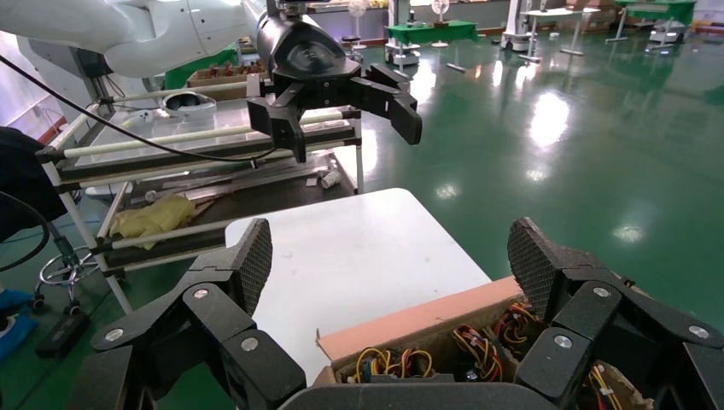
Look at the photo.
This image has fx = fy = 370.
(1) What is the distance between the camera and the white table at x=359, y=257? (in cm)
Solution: 101.0
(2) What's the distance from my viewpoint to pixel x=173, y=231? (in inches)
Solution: 60.0
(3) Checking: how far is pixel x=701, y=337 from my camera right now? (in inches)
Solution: 3.3
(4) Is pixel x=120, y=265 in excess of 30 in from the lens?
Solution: yes
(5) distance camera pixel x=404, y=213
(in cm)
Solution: 116.5
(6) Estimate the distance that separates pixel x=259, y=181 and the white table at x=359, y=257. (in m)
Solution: 1.172
